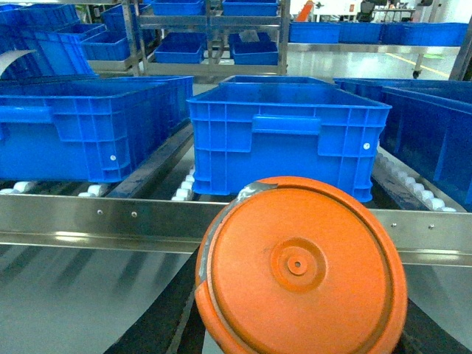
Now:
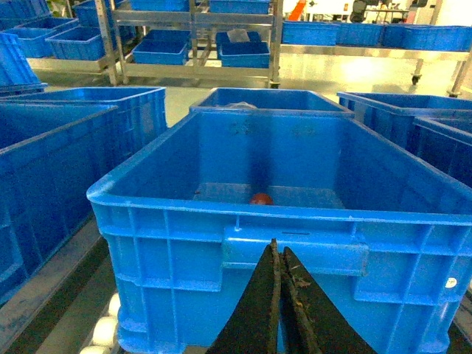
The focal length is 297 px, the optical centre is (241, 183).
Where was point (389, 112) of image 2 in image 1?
[365, 85]
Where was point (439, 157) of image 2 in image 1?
[396, 111]
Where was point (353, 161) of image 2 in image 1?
hidden
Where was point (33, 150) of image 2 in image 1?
[133, 98]
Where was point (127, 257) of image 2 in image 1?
[203, 135]
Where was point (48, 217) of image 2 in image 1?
[138, 142]
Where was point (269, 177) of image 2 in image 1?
hidden
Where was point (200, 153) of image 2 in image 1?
hidden
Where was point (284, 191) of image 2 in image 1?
hidden
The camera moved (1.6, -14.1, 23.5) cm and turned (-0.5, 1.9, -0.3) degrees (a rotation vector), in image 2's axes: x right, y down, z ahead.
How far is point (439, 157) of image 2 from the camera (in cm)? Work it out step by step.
Match in image 1: (396, 111)
Lens distortion: small
Without the rotation = (396, 111) rotated by (0.5, -1.9, 0.3) degrees = (384, 110)
Parallax in x = 384 − 439 = -55 px
Pixels from centre = 384 − 241 = 143 px
Depth = (focal length × move right − pixels from centre × move ahead) / parallax = (297 × 1.6 − 143 × 23.5) / (-55) = (475.2 − 3360.5) / (-55) = -2885.3 / (-55) = 52.5 cm
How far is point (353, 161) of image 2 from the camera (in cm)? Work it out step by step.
Match in image 1: hidden, so can't triangulate
Depth ≈ 53.2 cm
